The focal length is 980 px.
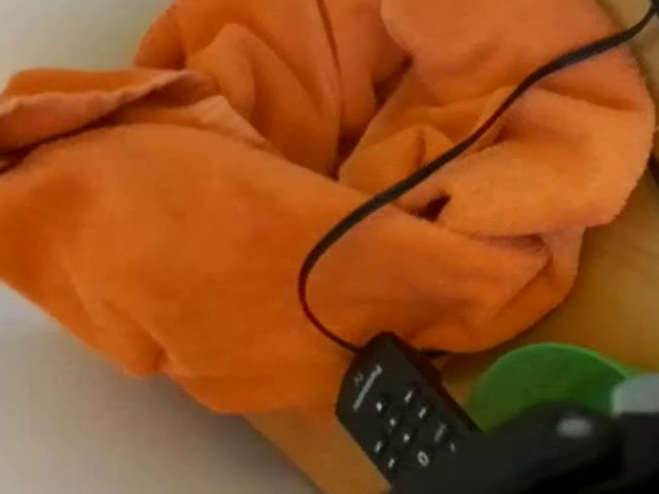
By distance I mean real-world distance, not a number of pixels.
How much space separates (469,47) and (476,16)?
0.046 feet

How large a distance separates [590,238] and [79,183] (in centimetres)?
21.7

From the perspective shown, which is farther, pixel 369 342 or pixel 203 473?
pixel 203 473

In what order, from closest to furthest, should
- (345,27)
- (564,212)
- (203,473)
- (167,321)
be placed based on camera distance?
(564,212) < (167,321) < (345,27) < (203,473)

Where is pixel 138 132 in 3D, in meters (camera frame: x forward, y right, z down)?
(0.428, -0.075, -0.047)

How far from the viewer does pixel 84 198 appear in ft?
1.425

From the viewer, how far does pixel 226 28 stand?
0.486 m

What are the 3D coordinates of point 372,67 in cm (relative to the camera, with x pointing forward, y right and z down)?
(47.6, 2.1, -8.6)

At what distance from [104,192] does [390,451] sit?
0.520ft

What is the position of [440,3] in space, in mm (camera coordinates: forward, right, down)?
(448, 51, -111)

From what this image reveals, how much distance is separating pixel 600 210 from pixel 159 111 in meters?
0.194

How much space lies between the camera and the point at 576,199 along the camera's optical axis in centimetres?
38.1

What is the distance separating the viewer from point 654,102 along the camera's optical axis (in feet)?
1.322

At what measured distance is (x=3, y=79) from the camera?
24.95 inches

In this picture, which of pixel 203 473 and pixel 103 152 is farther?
pixel 203 473

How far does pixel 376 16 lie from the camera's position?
1.526 feet

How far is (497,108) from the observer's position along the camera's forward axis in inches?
16.00

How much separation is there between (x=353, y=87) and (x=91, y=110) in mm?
115

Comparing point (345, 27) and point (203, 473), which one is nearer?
point (345, 27)

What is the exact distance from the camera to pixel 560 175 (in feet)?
1.265

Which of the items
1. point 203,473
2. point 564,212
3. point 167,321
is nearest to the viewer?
point 564,212

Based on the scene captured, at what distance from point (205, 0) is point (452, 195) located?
18.6 centimetres

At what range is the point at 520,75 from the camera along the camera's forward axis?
0.427 metres
